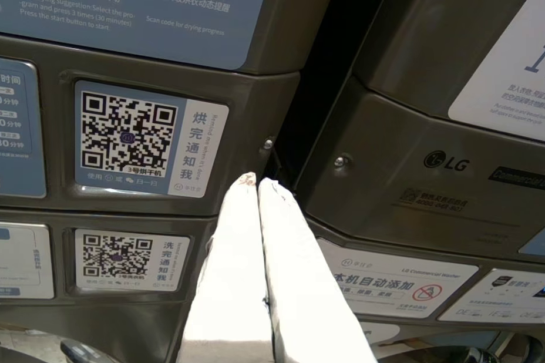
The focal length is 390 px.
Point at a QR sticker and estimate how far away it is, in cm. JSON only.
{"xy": [125, 124], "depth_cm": 25.9}
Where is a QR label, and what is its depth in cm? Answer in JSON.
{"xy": [128, 260], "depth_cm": 36.3}
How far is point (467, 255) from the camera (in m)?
0.400
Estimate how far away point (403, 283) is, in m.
0.428
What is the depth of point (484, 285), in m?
0.444
